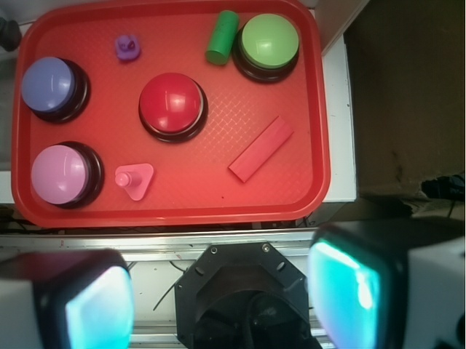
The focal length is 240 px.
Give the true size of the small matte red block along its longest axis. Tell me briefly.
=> It's 9.5 cm long.
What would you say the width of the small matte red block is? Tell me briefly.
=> Roughly 2.9 cm.
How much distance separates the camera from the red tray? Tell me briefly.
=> 30.7 cm.
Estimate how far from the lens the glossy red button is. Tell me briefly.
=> 27.7 cm or so.
